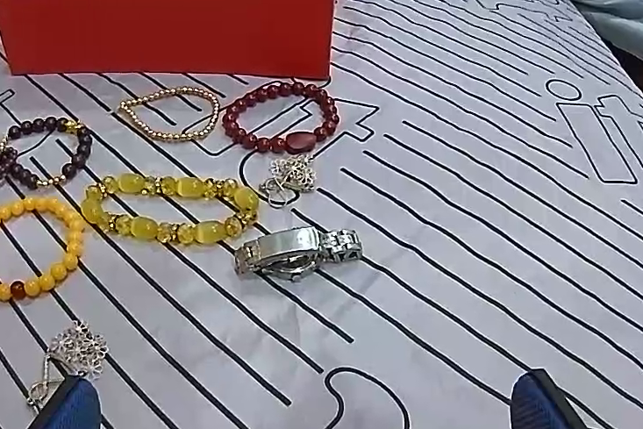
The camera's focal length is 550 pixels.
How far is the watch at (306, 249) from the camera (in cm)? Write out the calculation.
Physical span ≈ 5.5 cm
Endpoints: (235, 266), (358, 238)
Span in the image = √((358 - 235)² + (266 - 238)²) = 126 px
Depth = focal length × physical span / span in the image = 550 × 5.5 / 126 = 24.0 cm
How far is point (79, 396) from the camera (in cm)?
10.5
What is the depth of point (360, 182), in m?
0.275
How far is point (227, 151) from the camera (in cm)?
28.8
